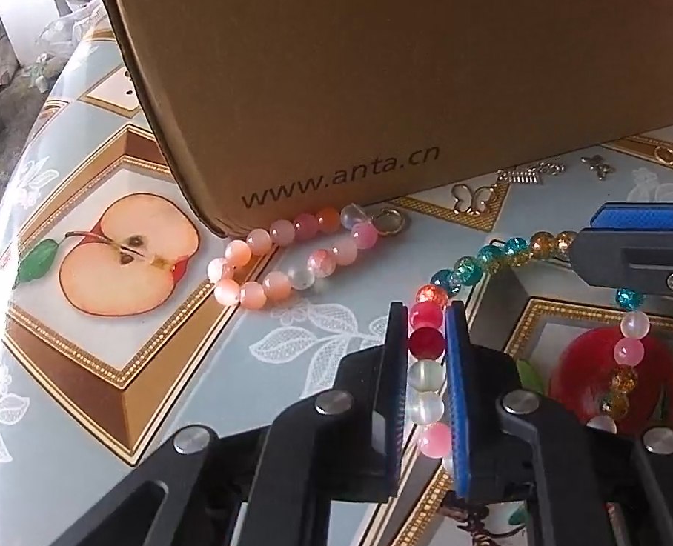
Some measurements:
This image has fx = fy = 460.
what is distance of the spot at pixel (216, 382) to the camera
15.1 centimeters

Who's closer to the camera, the open cardboard box at pixel (461, 52) or the patterned table at pixel (75, 326)?
The open cardboard box

How far does the red disc at pixel (646, 378) lie from the point of view of this shot?
12.6 centimeters

depth from camera for the spot at pixel (298, 435)
7.7 centimeters

The spot at pixel (254, 299) farther than the spot at pixel (181, 148) by?
2.2 centimeters

Say the depth of the spot at pixel (531, 422).
7.3 centimeters

Measure the straight-line distance from the red disc at pixel (646, 378) to the spot at pixel (375, 80).
13.5 centimeters

